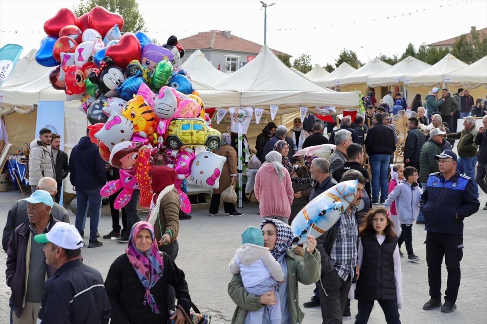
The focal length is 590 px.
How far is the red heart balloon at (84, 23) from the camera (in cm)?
824.2
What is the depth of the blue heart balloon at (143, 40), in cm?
781.6
